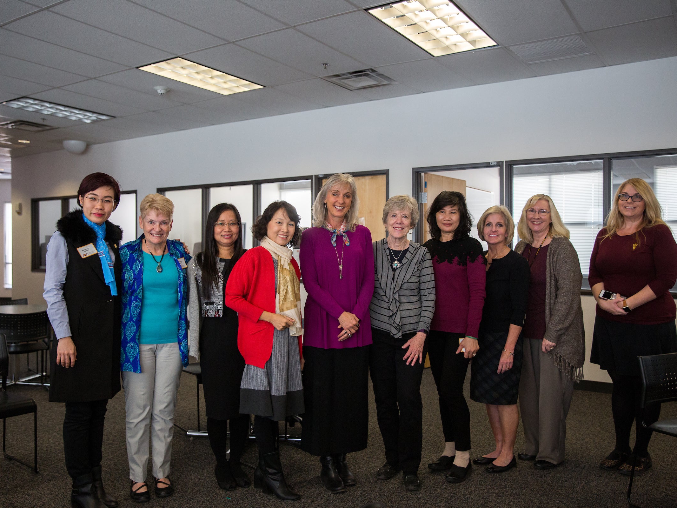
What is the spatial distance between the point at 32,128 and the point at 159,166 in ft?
5.97

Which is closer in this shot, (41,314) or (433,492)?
(433,492)

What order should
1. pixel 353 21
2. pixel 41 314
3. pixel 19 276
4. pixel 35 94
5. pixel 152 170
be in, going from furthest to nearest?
1. pixel 19 276
2. pixel 152 170
3. pixel 35 94
4. pixel 41 314
5. pixel 353 21

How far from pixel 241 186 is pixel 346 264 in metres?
5.03

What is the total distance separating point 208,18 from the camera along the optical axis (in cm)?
384

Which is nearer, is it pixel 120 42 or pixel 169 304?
pixel 169 304

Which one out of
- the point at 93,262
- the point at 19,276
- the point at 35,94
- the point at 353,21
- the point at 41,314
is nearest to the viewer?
the point at 93,262

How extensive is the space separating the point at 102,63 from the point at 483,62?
11.7 feet

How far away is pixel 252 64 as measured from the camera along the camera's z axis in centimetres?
487

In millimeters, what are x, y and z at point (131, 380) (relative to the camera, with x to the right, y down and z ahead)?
(-1038, 636, 2580)

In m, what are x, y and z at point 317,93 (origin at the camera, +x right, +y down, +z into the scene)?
(-0.23, -1.81, 5.77)

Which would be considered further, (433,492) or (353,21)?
(353,21)

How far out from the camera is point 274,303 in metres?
2.62

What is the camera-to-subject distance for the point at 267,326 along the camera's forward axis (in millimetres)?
2590

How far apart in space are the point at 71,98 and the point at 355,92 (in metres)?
3.35

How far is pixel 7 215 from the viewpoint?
13709mm

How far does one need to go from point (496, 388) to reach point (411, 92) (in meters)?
3.81

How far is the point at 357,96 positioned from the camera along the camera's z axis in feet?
19.2

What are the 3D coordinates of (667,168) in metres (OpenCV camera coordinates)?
(3.05, -0.79, 4.74)

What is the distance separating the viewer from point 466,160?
553cm

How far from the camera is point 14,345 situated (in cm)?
469

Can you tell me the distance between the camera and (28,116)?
22.7 ft

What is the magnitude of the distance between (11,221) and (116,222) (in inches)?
225
